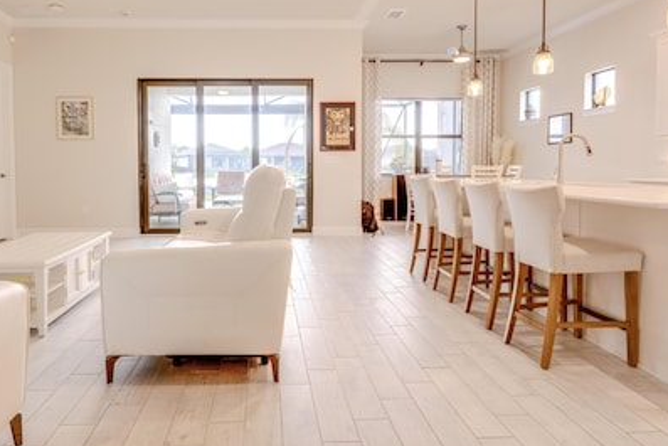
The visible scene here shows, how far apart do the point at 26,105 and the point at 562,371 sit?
6.60 m

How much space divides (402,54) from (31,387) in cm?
731

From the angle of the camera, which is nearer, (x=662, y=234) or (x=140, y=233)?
(x=662, y=234)

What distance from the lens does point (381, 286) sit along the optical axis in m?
3.94

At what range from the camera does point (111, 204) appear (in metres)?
5.90

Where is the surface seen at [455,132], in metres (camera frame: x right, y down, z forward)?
(2.13, -1.69, 8.19)

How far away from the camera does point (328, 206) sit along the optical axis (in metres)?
6.38

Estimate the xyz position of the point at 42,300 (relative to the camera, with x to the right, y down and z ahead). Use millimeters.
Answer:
(-1825, 476, 2645)

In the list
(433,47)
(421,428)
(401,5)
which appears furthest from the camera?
(433,47)

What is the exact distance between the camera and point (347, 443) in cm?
179

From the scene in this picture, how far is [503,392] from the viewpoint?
88.3 inches

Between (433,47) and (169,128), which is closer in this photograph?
(169,128)

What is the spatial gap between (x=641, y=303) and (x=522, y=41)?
236 inches

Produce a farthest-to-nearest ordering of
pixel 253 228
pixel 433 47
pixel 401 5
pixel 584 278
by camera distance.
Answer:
1. pixel 433 47
2. pixel 401 5
3. pixel 584 278
4. pixel 253 228

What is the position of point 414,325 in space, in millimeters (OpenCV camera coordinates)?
(502, 646, 3062)

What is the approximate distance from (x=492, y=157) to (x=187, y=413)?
23.7ft

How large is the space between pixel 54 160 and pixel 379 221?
5.18m

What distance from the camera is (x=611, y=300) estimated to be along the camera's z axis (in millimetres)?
2759

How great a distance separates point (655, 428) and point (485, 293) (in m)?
1.51

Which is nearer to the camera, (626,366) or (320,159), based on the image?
(626,366)

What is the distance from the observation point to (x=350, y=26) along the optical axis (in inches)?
236

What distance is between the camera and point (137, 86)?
5.73 metres

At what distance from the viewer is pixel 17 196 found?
568 cm
